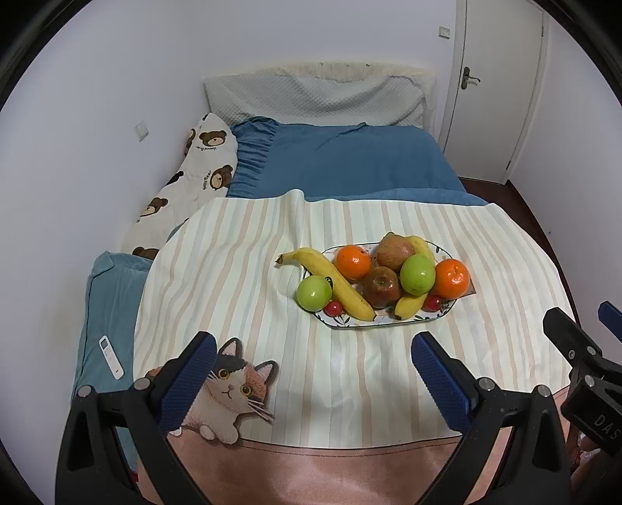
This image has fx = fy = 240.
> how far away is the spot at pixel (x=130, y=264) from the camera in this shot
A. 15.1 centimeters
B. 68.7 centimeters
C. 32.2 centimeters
B
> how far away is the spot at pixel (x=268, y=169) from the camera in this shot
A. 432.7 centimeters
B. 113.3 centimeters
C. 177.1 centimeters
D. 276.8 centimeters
B
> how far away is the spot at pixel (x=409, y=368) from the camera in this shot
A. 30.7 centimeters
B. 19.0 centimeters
A
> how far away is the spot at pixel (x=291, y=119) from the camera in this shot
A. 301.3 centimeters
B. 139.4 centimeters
B
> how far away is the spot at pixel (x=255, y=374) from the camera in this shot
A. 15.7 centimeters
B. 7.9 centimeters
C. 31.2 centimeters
C
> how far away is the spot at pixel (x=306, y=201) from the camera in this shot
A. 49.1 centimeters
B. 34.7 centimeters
A
